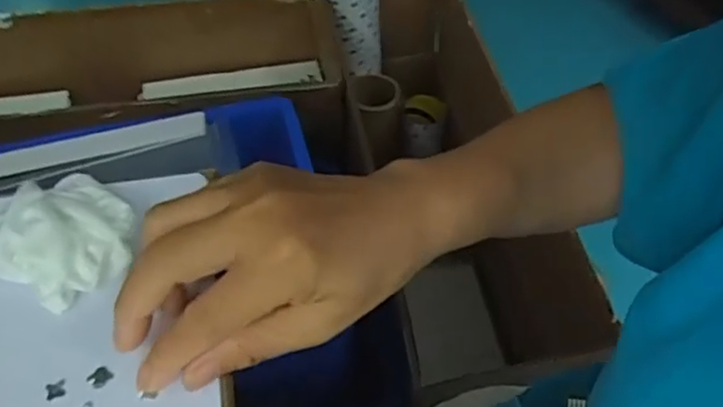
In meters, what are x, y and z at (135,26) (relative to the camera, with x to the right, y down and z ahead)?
(-0.355, -0.277, 1.029)

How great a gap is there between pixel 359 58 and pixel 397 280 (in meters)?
0.879

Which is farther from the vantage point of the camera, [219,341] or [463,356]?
[463,356]

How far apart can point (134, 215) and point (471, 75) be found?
3.430 feet

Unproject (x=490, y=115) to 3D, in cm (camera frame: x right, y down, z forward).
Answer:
(26.5, -18.0, 133.4)

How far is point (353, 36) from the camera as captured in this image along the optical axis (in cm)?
109.1

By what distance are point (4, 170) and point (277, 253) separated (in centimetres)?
56.7

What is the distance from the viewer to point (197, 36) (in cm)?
105.9

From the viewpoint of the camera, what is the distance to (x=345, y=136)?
0.991 meters

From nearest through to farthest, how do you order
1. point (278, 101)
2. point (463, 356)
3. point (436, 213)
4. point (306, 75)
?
point (436, 213) < point (278, 101) < point (463, 356) < point (306, 75)

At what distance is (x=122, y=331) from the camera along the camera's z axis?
0.909 ft

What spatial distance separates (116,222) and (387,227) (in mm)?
136

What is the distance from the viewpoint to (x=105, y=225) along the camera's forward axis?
31.8cm

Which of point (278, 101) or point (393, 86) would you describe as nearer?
point (278, 101)

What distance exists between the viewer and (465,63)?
1.265 metres

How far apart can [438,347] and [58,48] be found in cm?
74.9

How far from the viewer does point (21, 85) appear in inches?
41.36

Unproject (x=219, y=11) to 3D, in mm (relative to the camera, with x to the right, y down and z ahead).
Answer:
(-225, -303, 1036)

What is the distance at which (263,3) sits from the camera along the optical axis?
1.038m

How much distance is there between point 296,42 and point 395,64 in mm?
234

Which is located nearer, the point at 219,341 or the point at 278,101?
the point at 219,341

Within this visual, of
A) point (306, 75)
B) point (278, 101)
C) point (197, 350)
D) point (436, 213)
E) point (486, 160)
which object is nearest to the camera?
point (197, 350)

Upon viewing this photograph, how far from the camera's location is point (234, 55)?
3.612ft
